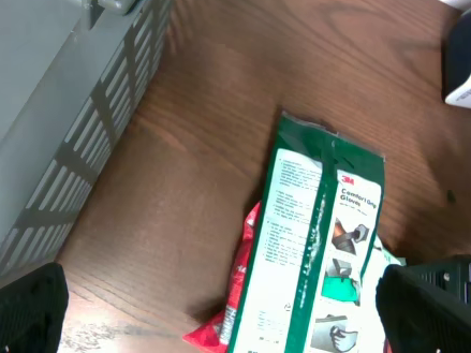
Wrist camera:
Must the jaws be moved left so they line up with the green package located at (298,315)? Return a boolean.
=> false
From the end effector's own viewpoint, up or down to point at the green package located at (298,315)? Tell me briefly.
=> Nudge it down.
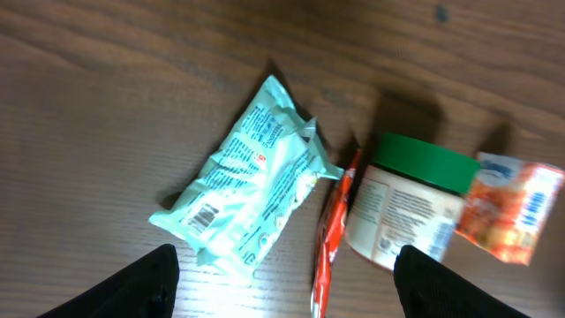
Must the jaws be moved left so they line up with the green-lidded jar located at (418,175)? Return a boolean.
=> false
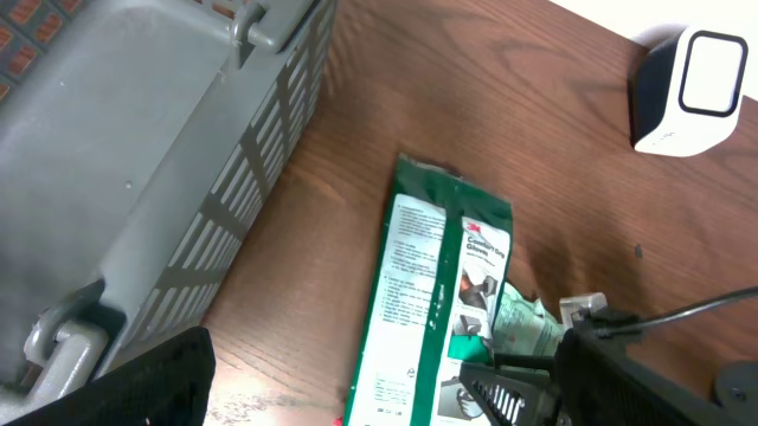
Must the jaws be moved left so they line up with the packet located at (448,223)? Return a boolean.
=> false
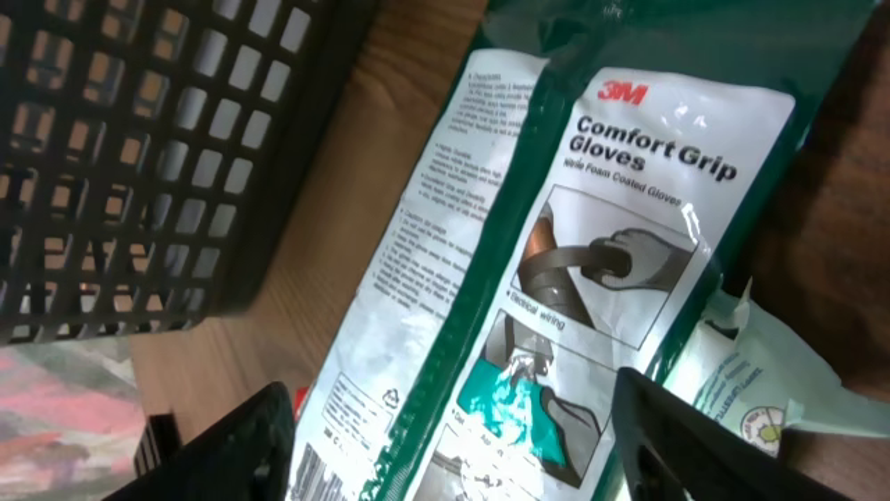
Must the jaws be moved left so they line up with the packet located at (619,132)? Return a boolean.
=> false
